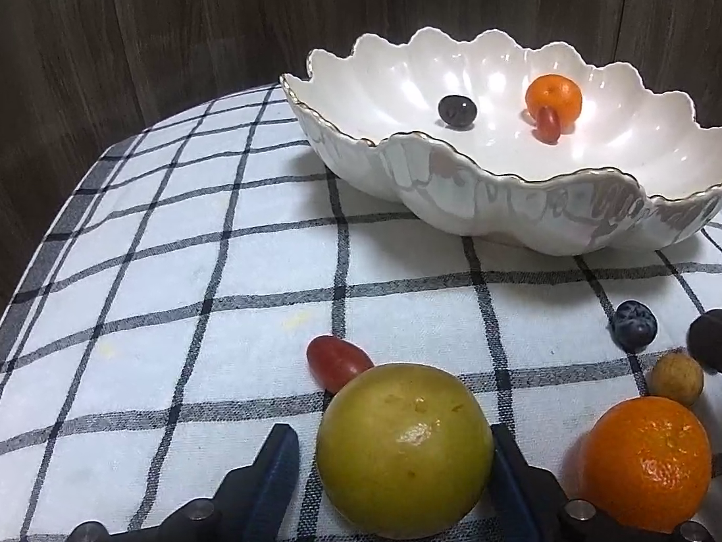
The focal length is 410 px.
> check: width of the big yellow-green fruit at (x=402, y=438) < 0.1 metres?
yes
